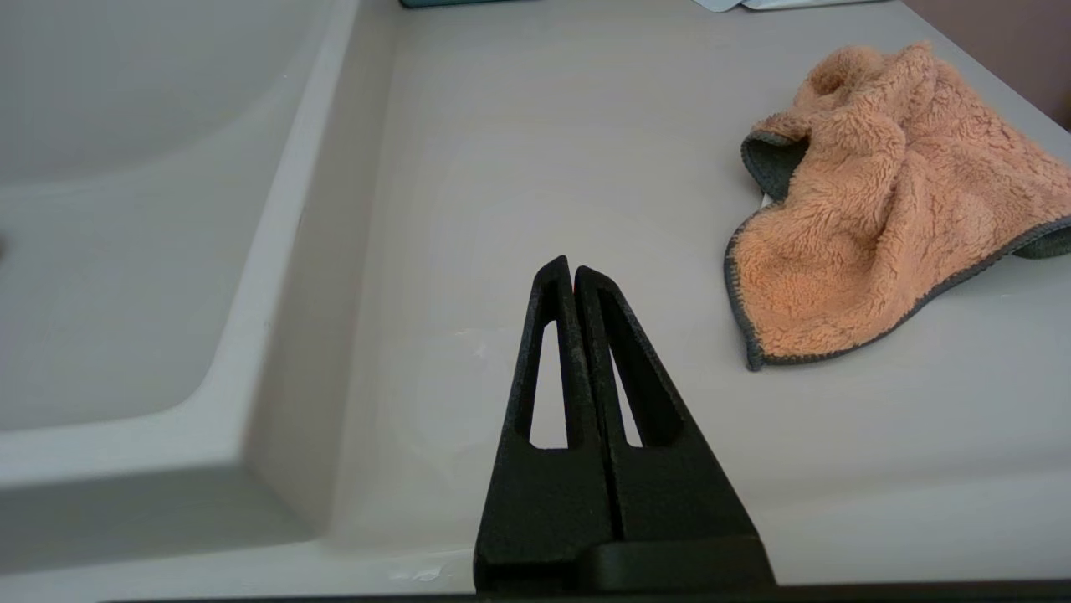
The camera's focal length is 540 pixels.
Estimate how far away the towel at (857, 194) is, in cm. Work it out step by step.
Actual size ≈ 14.2 cm
Edge pixels: (725, 255), (1010, 125)
Size in the image = √((1010 - 725)² + (255 - 125)²) = 313 px
Distance from the camera = focal length × actual size / size in the image = 540 × 14.2 / 313 = 24.5 cm
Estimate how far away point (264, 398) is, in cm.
15.9
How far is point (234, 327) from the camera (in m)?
0.166
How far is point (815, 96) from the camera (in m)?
0.268
